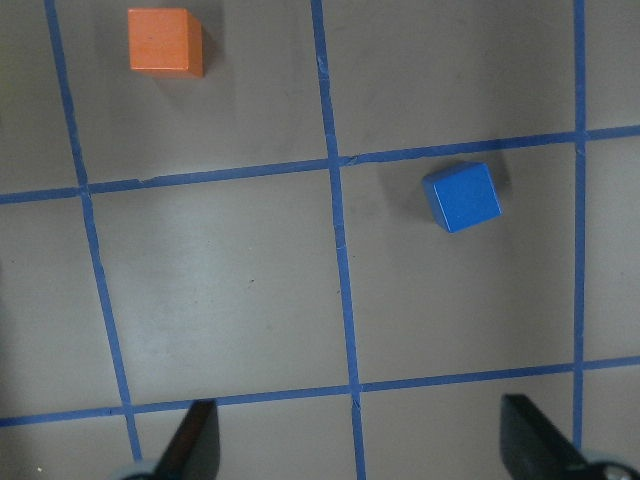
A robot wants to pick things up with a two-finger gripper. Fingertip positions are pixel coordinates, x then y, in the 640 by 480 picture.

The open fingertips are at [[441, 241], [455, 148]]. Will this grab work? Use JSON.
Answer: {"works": true}

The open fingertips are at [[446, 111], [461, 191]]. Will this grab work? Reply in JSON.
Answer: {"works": false, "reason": "finger_hits_object"}

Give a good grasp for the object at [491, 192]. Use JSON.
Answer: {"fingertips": [[420, 208], [494, 181]]}

